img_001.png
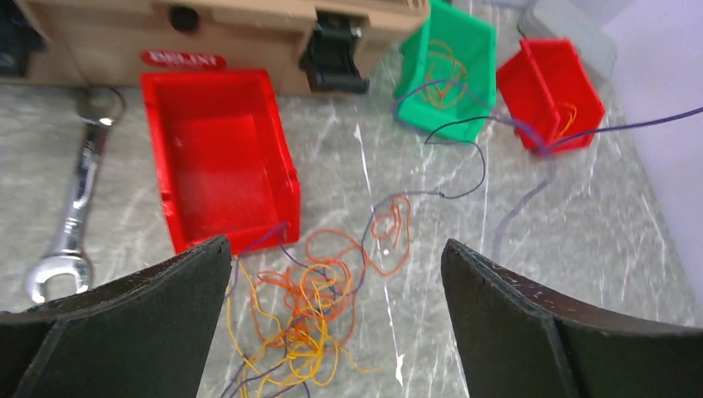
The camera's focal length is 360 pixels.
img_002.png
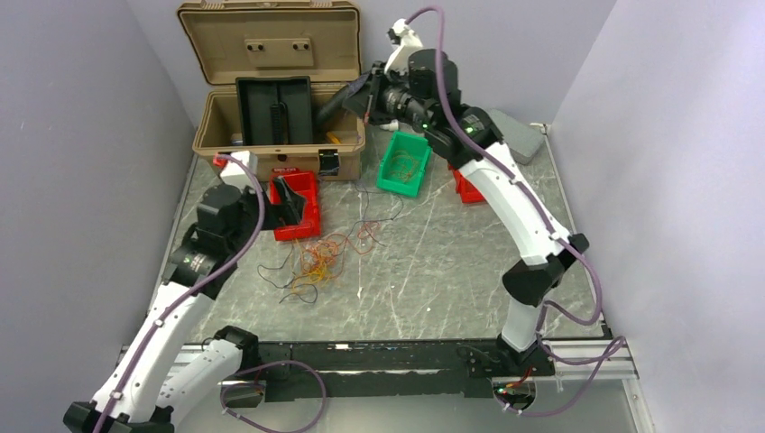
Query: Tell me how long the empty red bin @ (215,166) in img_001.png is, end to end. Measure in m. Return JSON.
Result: {"value_m": 0.183}
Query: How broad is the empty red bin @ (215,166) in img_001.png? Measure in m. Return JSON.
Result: {"value_m": 0.120}
